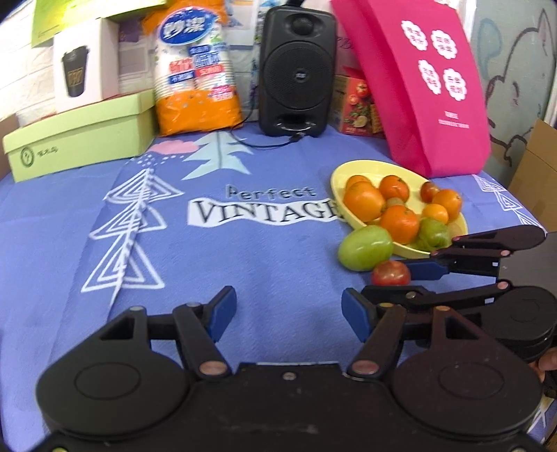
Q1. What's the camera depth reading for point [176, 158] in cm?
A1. That's 35.5 centimetres.

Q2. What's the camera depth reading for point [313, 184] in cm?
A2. That's 33.3 centimetres.

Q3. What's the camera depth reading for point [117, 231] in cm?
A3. That's 22.1 centimetres.

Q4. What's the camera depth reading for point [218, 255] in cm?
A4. That's 21.6 centimetres.

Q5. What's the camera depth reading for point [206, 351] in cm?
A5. That's 6.7 centimetres.

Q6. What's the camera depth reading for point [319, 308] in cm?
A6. That's 18.3 centimetres.

